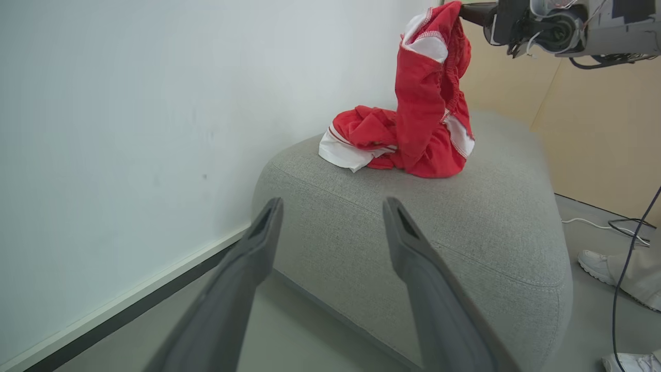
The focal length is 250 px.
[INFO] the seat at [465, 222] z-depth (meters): 0.360
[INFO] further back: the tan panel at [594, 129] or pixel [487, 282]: tan panel at [594, 129]
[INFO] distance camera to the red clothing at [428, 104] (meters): 0.356
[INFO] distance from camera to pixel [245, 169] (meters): 0.608
